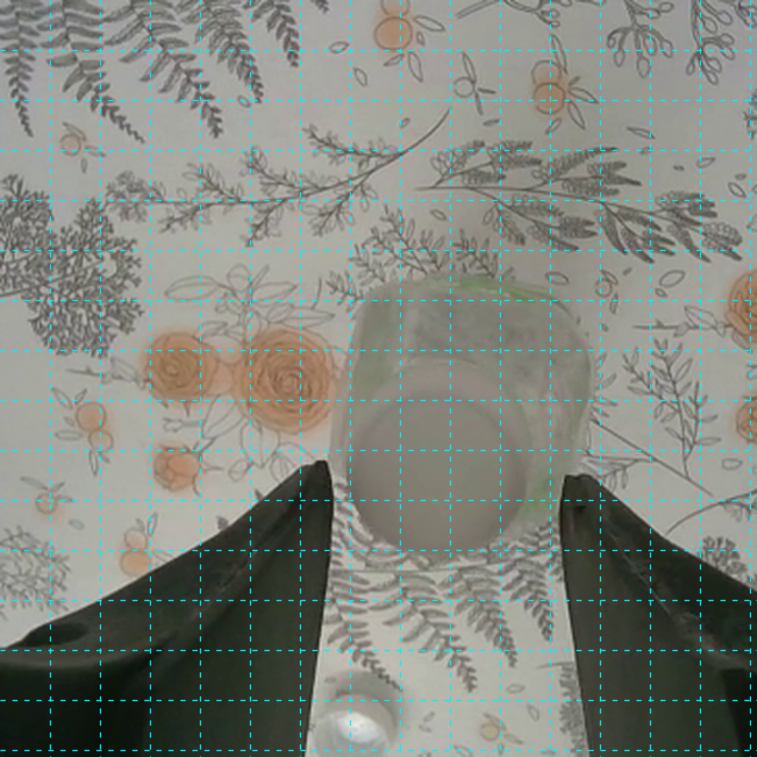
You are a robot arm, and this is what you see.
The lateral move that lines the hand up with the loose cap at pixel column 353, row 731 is 40 mm left.
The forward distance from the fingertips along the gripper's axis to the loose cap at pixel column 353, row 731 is 24 mm.
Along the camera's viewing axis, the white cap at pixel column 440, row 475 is 143 mm out.
